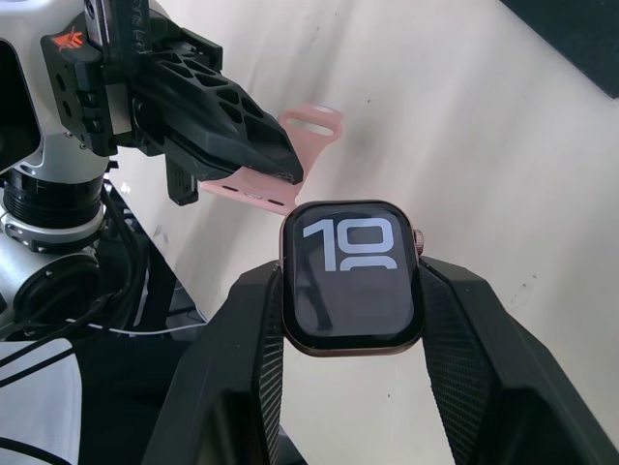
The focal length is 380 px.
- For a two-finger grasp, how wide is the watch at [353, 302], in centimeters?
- Close to 3.3 centimetres.
